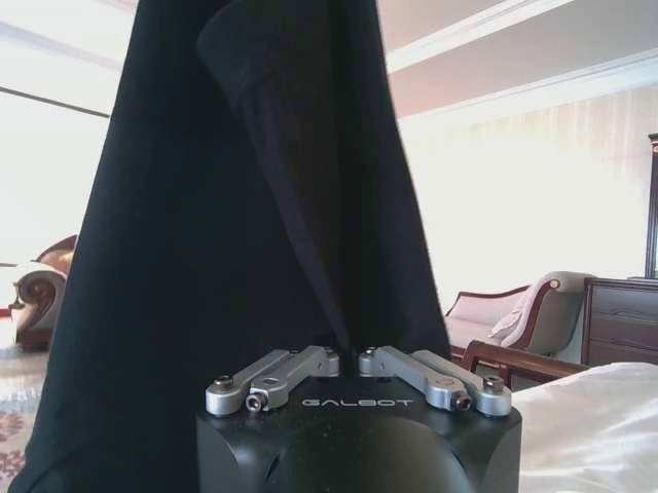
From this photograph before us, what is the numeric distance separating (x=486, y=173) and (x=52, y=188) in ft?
14.130

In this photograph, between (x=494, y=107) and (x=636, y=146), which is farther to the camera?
(x=494, y=107)

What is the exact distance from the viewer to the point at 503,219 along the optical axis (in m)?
3.575

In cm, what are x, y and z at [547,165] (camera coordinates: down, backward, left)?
(-69.9, -331.9, -185.1)

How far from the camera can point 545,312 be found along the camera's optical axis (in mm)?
2628

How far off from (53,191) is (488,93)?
4383mm

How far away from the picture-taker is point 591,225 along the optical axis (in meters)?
3.041

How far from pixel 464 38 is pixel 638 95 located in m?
1.323

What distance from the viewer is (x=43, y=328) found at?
9.077 feet

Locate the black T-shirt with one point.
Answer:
(238, 227)

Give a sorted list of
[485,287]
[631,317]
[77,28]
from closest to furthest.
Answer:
[631,317], [77,28], [485,287]

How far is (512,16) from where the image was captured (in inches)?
101.68

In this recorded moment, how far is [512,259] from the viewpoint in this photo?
3.493m

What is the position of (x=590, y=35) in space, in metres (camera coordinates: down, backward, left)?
(-1.431, -2.657, -1.773)

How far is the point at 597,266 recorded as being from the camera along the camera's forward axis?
2.992m

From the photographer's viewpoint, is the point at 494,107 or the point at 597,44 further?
the point at 494,107

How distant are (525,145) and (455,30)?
120.5 cm

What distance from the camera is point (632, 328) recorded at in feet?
7.919
